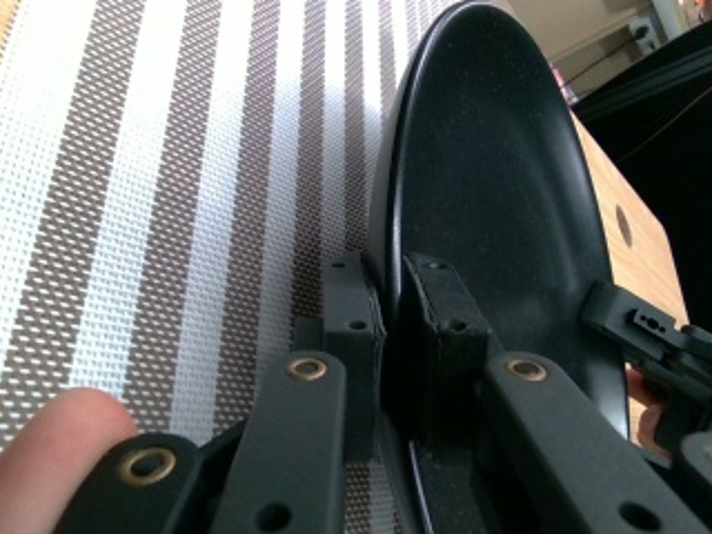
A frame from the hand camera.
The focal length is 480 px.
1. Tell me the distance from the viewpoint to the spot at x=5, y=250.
9.1 cm
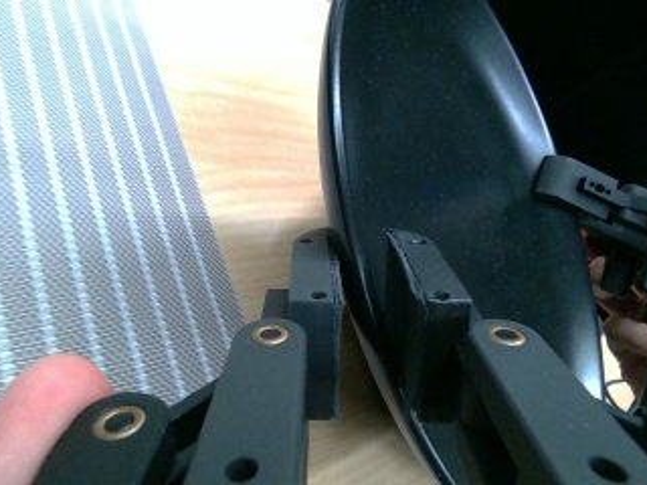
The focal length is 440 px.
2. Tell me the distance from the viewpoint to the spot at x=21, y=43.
18.8 cm
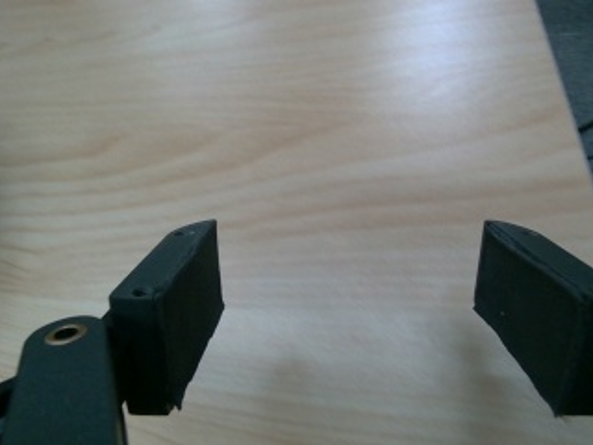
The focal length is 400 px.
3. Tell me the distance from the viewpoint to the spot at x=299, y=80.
19.7 cm
